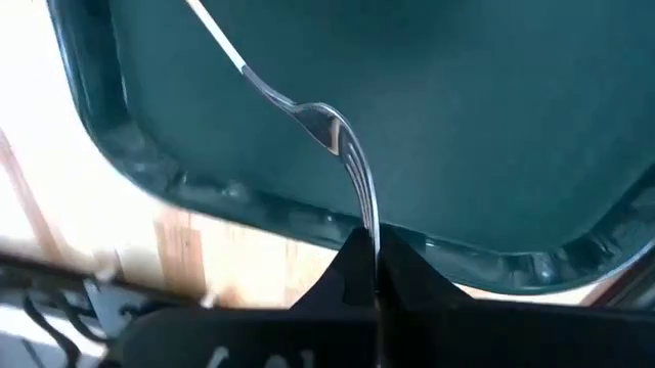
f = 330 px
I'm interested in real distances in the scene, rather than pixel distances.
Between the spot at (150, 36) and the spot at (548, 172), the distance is 253 mm.
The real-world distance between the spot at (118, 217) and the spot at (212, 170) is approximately 116 mm.
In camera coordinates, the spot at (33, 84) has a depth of 223 mm.
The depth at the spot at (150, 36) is 193 mm.
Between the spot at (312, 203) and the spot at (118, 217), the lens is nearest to the spot at (312, 203).
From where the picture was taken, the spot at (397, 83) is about 186 mm away.
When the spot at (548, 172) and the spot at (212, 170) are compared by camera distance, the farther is the spot at (212, 170).
